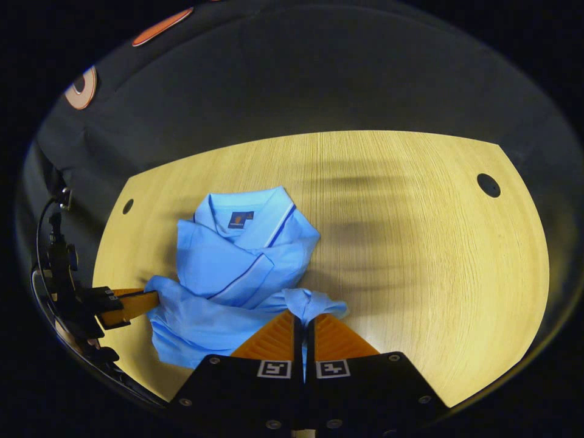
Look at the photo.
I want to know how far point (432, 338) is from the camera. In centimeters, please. The camera is 14.1 cm from point (432, 338).
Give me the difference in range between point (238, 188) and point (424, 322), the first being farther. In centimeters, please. My estimate is 17.2 cm.
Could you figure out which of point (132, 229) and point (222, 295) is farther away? Point (132, 229) is further.
